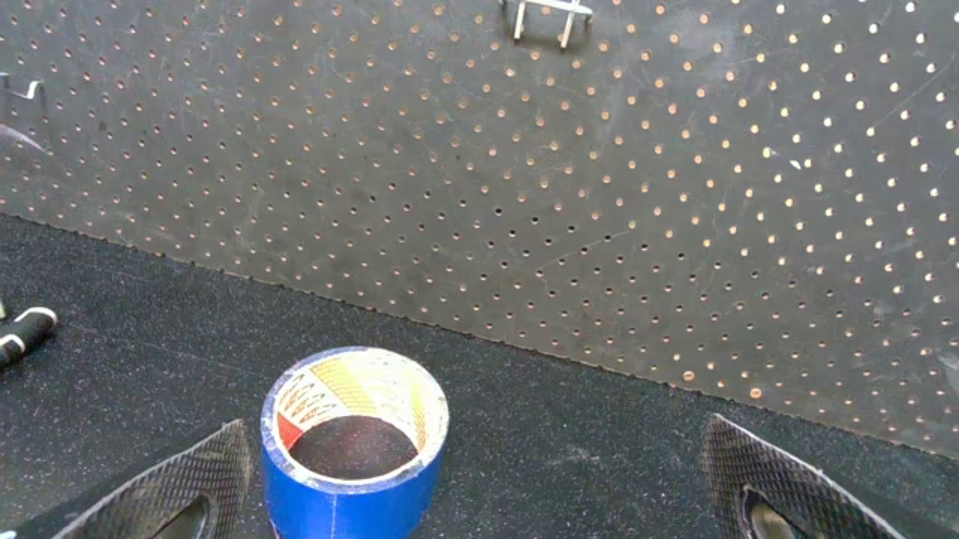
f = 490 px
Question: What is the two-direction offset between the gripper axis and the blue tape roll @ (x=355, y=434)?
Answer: 73 mm left; 142 mm down.

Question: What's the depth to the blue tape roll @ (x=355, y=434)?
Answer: 283 mm.

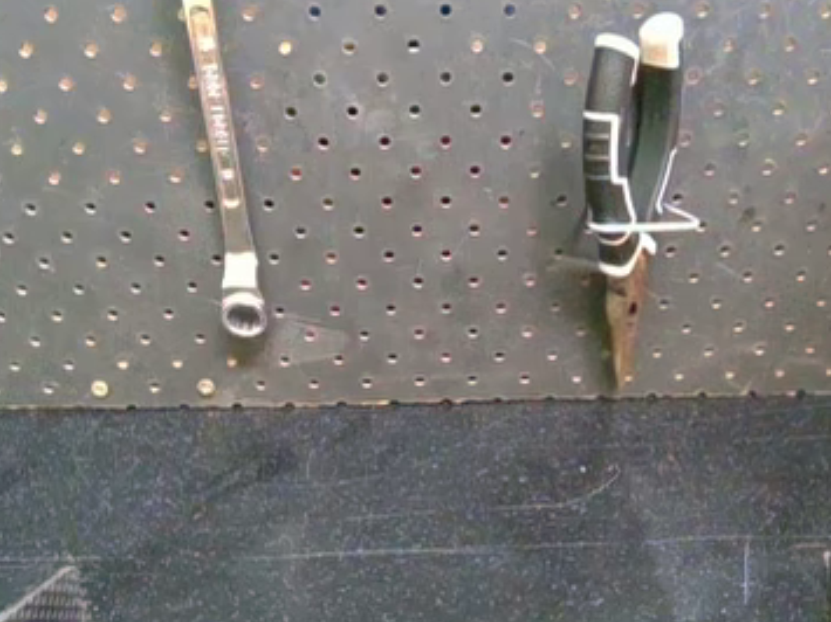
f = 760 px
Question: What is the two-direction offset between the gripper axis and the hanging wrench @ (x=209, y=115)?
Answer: 108 mm left; 13 mm up.

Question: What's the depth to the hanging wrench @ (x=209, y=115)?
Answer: 309 mm.

